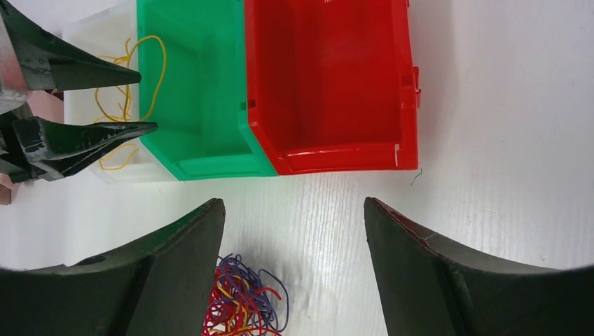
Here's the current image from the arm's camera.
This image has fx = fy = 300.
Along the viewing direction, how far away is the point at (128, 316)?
0.064 metres
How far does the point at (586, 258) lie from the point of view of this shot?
0.212 metres
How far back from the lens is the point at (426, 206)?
0.255 metres
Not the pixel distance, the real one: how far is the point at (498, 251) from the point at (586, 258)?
0.052 metres
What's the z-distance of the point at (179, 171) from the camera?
0.311 metres
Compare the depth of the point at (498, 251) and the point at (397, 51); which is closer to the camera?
the point at (397, 51)
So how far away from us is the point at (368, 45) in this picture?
0.275 metres
